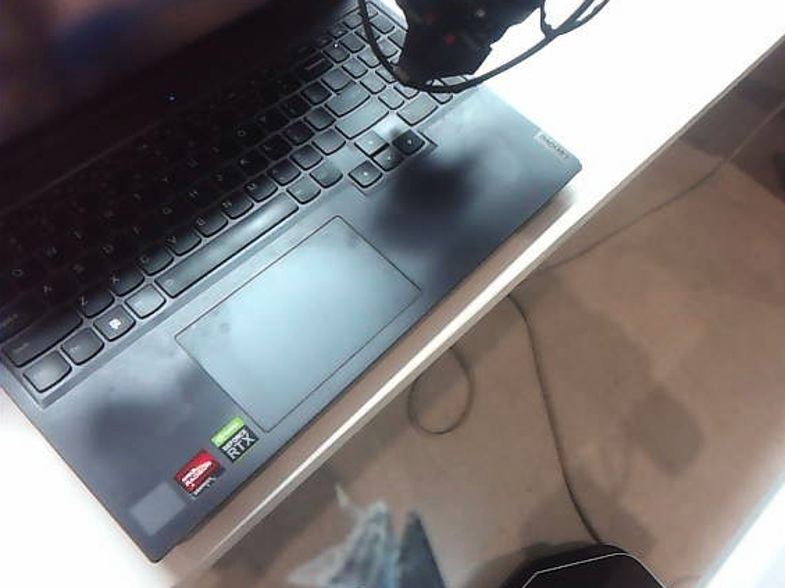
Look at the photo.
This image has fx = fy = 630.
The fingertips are 26cm off the table.
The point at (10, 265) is 2cm above the table.
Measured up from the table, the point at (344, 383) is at 2cm.
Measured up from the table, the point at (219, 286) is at 2cm.
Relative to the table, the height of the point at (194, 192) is 2cm.
